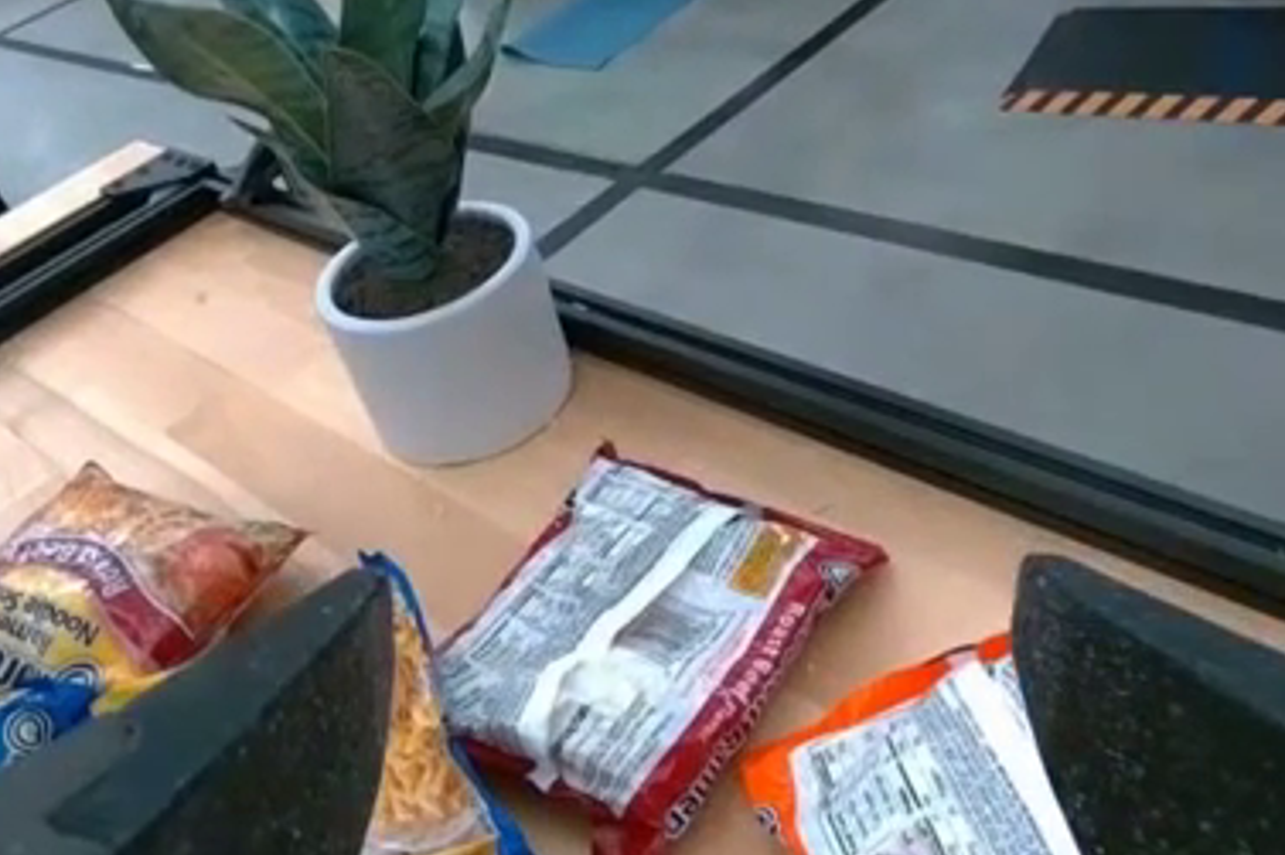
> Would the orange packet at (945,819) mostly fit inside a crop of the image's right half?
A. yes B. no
A.
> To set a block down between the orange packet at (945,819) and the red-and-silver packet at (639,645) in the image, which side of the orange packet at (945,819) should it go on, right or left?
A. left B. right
A.
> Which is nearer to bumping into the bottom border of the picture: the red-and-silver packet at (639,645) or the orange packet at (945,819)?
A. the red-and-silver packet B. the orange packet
B.
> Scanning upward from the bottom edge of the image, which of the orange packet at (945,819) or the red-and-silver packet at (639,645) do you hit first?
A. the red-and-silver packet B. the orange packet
B.
